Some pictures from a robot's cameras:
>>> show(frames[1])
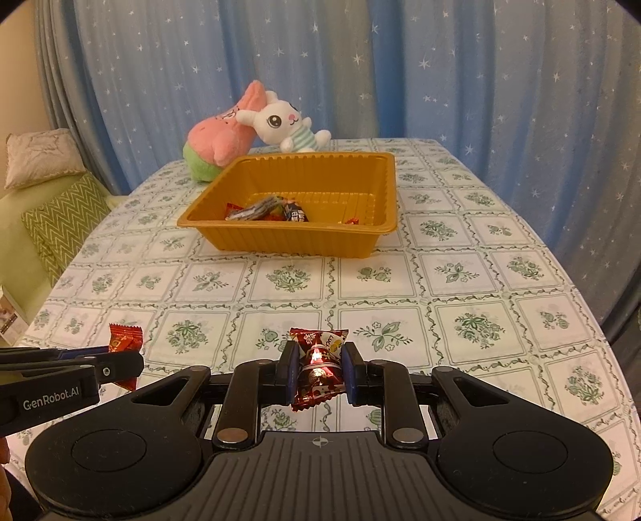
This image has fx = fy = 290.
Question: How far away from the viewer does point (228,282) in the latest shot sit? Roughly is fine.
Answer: About 35 cm.

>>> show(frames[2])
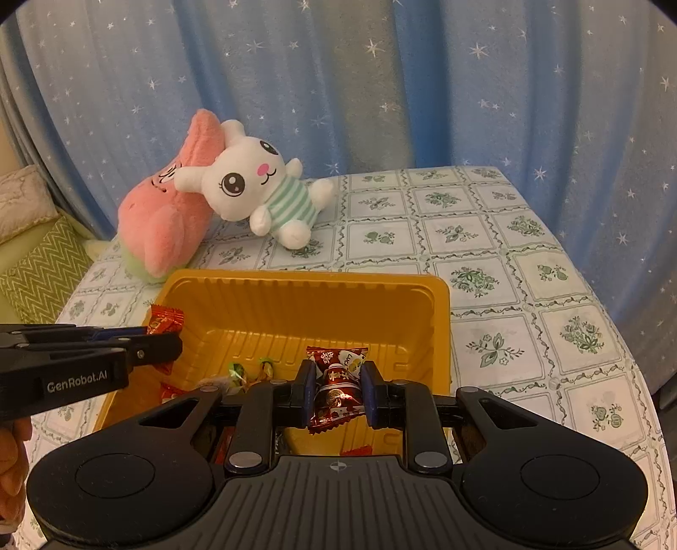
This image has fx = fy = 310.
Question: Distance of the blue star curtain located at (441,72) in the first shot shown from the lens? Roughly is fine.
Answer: About 61 cm.

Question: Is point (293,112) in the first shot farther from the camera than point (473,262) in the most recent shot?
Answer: Yes.

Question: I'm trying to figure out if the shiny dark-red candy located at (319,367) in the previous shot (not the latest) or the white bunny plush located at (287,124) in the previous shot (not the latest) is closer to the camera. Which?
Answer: The shiny dark-red candy.

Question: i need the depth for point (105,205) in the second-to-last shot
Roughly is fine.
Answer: About 109 cm.

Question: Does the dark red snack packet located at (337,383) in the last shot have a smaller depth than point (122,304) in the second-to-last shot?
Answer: Yes.

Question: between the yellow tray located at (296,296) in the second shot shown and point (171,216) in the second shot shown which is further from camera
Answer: Point (171,216) in the second shot shown.

